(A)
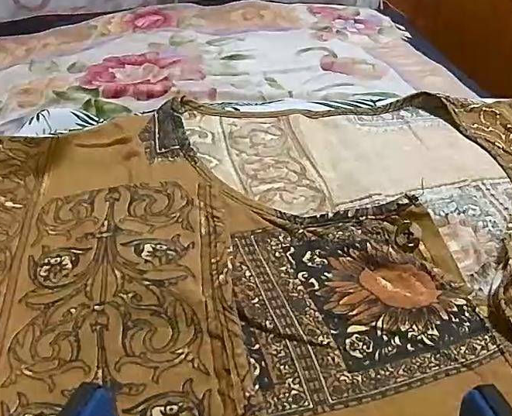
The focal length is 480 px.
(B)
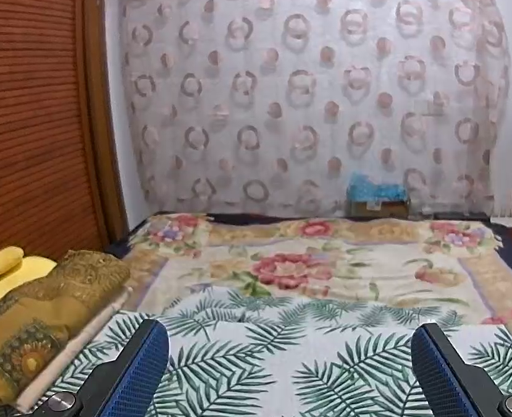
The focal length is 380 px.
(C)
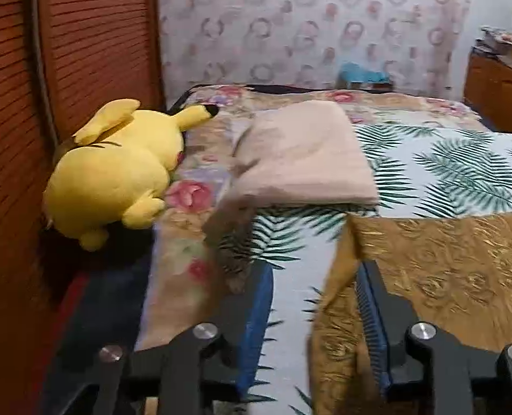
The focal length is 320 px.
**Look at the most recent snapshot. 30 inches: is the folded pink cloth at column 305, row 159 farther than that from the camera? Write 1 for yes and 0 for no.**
0

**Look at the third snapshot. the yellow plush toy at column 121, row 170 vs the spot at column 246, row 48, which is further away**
The spot at column 246, row 48.

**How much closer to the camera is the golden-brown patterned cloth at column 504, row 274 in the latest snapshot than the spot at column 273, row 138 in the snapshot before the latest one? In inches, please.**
76.0 inches.

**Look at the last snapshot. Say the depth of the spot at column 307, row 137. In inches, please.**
15.3 inches.

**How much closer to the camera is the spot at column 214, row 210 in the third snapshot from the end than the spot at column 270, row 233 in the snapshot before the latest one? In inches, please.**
49.7 inches.

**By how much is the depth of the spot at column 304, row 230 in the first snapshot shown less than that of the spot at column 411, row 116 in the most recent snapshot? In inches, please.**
41.5 inches.

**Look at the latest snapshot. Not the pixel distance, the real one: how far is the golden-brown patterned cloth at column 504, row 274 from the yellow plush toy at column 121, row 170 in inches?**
22.4 inches.

